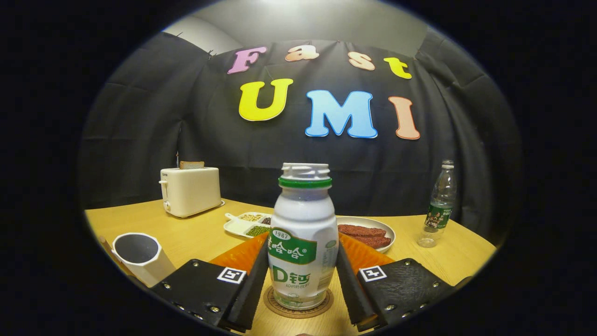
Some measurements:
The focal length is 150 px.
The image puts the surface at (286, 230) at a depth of 9.3 cm.
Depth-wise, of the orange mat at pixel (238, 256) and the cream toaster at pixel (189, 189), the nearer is the orange mat.
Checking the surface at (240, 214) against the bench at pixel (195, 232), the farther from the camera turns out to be the surface at (240, 214).
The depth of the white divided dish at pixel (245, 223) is 35.3 cm.
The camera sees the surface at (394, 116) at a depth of 57.7 cm.
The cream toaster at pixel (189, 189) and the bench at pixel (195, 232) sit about 17.7 cm from each other.
